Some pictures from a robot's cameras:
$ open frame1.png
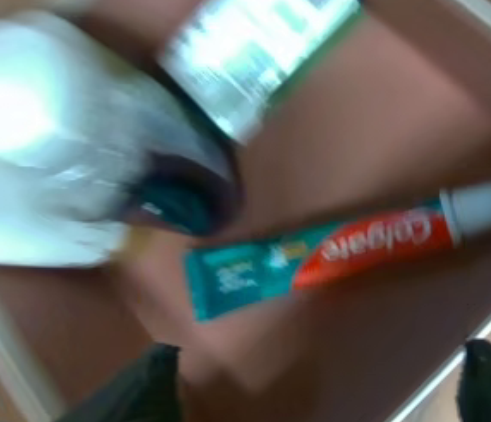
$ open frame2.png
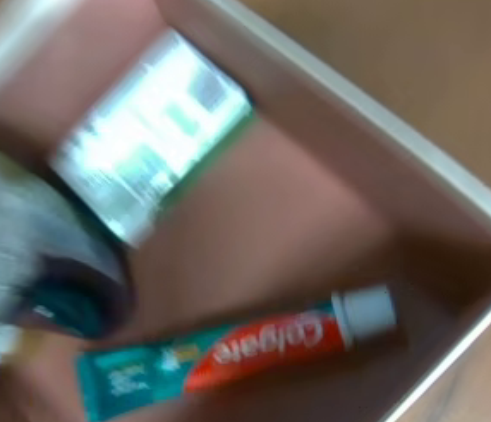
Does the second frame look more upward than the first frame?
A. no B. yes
B
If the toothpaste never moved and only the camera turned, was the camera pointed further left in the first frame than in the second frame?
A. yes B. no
A
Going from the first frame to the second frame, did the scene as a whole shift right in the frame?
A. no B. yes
A
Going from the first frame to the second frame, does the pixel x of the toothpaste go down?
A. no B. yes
B
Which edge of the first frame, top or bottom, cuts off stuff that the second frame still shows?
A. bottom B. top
B
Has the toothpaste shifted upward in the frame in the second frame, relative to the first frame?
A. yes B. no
B
